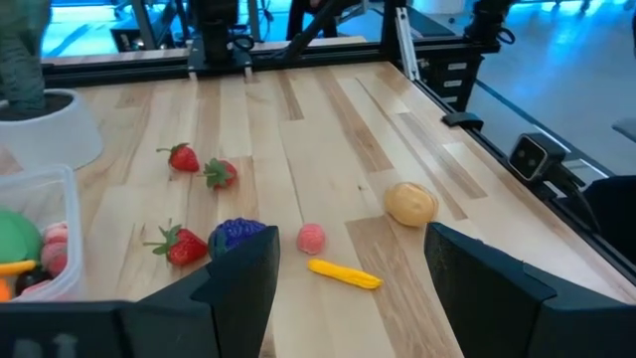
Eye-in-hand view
Starting at the pink ball near (310, 234) in the picture, which horizontal direction leads toward the small dark ball near (34, 276), left or right?
=> left
If the robot clears objects from left to right in the image, which does it pick first, the small dark ball near (34, 276) or the pink ball near (310, 234)?
=> the small dark ball
